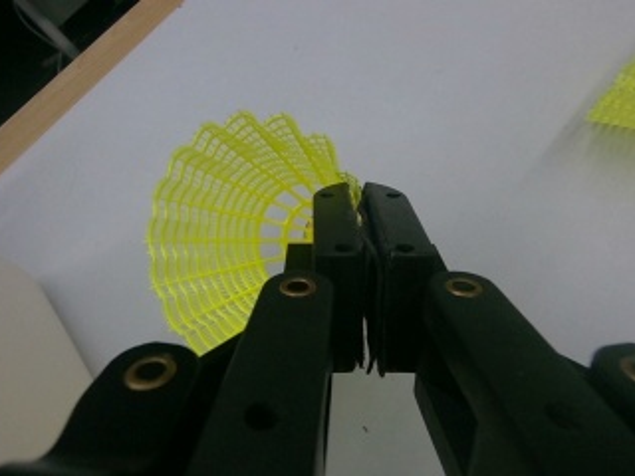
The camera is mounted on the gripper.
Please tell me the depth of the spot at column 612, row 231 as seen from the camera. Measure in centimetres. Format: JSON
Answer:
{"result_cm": 14.9}
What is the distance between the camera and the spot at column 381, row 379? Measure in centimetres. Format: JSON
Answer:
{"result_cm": 15.1}
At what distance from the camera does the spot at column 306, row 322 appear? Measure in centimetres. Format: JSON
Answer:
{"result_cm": 6.9}
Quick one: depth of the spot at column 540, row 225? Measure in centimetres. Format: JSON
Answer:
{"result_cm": 15.9}
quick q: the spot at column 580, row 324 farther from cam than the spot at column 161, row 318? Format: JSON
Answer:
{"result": false}
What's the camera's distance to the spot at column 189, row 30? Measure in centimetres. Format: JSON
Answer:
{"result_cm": 30.2}
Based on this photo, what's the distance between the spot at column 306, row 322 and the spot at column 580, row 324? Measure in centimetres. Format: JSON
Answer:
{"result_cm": 11.4}
